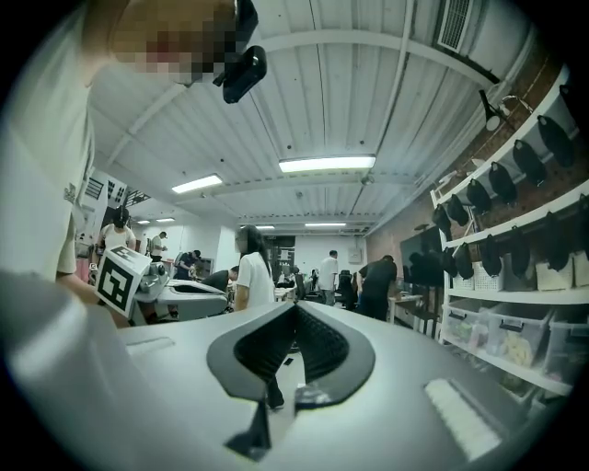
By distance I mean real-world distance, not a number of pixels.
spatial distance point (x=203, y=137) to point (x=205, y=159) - 0.50m
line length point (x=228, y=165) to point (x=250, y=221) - 2.61m
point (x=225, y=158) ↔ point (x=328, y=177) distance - 1.76m
